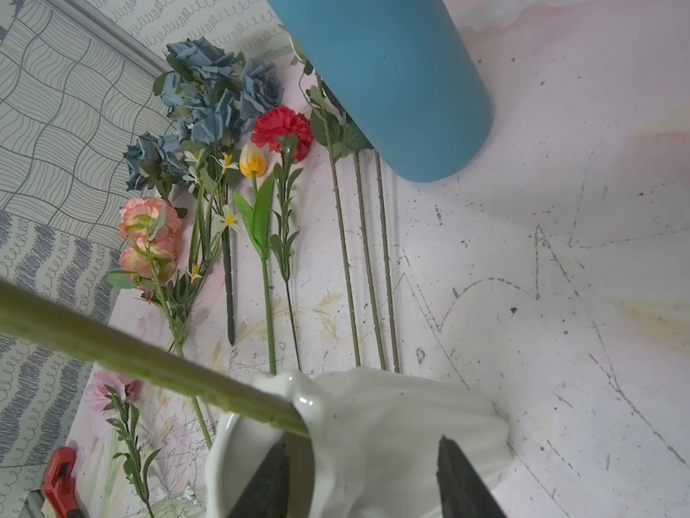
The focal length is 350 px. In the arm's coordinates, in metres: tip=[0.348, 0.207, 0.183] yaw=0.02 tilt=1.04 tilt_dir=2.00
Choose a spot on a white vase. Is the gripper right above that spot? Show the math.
White vase: pixel (405, 442)
Going straight down, the gripper lands at: (361, 461)
Error right in the picture ≈ -0.006 m, ignoring height (the point only appears right of the landing spot because of the viewpoint)
Error up in the picture ≈ 0.004 m
Picture right, in the arm's axes = (cos(yaw), sin(yaw)) = (cos(0.02), sin(0.02)) = (1.000, 0.020)
Picture up, in the arm's axes = (-sin(yaw), cos(yaw)) = (-0.020, 1.000)
Move = error right × picture right + error up × picture up = -0.006 × (1.000, 0.020) + 0.004 × (-0.020, 1.000) = (-0.006, 0.004) m
Goal = tip + move = (0.348, 0.207) + (-0.006, 0.004) = (0.342, 0.211) m
Length of the move = √((-0.006)² + 0.004²) = 0.007 m
Lined up (within 0.02 m)? 0.007 < 0.02, so yes
